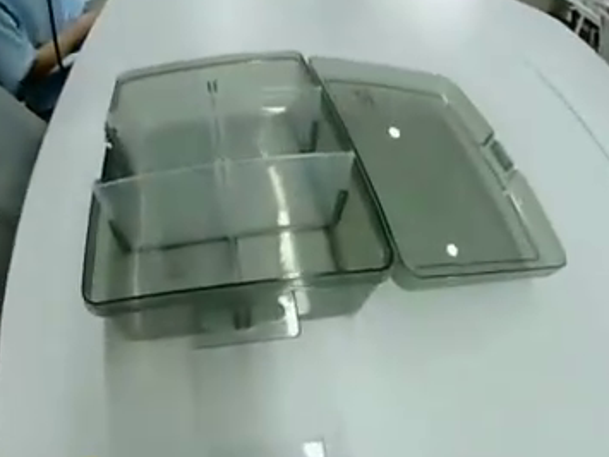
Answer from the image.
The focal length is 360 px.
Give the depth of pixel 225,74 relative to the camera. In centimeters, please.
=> 21.4 centimeters
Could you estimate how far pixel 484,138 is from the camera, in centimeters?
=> 22.0 centimeters
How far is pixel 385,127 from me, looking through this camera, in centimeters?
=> 20.9 centimeters
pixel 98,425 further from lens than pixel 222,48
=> no
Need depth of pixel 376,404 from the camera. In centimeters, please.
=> 14.4 centimeters
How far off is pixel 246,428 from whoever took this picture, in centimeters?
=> 13.2 centimeters
